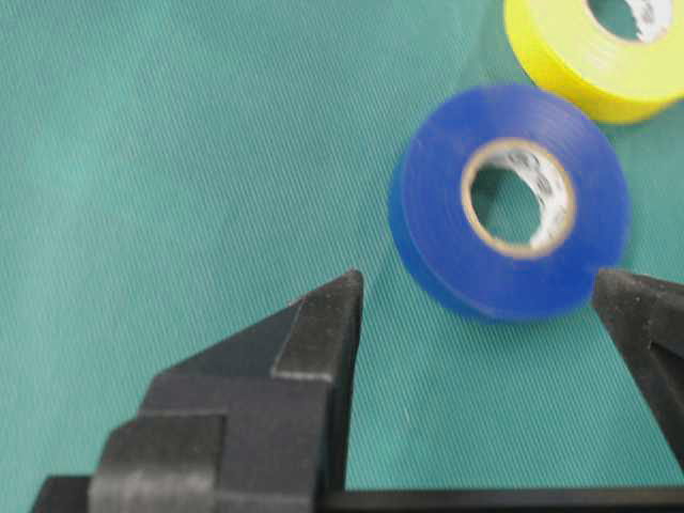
**Question:** For this image, determine the depth of the spot at (x=460, y=136).
**Answer:** Roughly 8.7 in

**Question:** Tell me the distance from the camera to the spot at (x=67, y=177).
**Answer:** Roughly 8.6 in

**Question:** Report the depth value at the spot at (x=532, y=417).
**Answer:** Roughly 8.9 in

**Question:** Determine whether the spot at (x=449, y=234) is located at a distance greater than 5 in from the camera. (yes/no)
**Answer:** Yes

**Question:** Tell me how far into the scene the spot at (x=126, y=165) sits, measured from the camera.
**Answer:** Roughly 8.7 in

